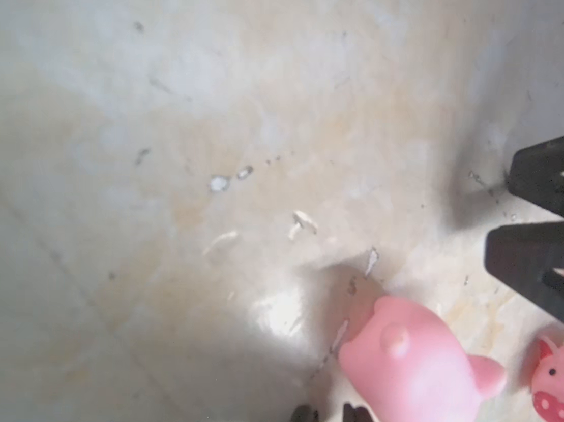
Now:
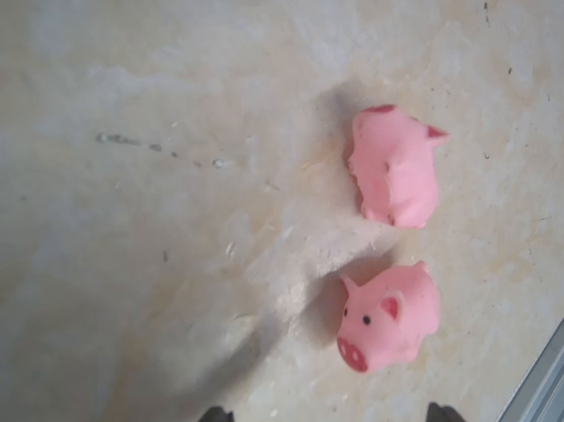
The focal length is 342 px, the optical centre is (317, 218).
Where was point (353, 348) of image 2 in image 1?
[563, 406]
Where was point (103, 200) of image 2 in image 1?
[456, 220]
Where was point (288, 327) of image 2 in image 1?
[502, 367]
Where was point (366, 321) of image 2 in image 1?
out of view
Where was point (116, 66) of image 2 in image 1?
[497, 119]
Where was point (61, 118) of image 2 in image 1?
[460, 148]
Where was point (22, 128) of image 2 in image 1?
[442, 148]
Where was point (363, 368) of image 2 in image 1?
out of view
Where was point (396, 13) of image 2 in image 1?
out of view
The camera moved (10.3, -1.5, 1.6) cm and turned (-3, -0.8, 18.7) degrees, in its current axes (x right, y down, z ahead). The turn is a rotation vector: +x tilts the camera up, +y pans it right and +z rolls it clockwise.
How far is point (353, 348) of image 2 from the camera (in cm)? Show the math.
Same point in image 1: (563, 406)
Lens distortion: small, but non-square pixels can throw off triangulation
Depth by eye: about 12.0 cm
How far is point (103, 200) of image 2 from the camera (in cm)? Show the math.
Same point in image 1: (456, 220)
Lens distortion: small
Corrected for the turn = (456, 220) rotated by (3, 0.8, -18.7) degrees = (452, 156)
Shift in x = 452 - 103 = 349 px
Pixels from centre = 452 - 317 = 135 px
Depth = (focal length * move right - pixels from centre * move ahead) / shift = (342 * 10.3 - 135 * 1.6) / 349 = (3522.6 - 216) / 349 = 3306.6 / 349 = 9.5 cm
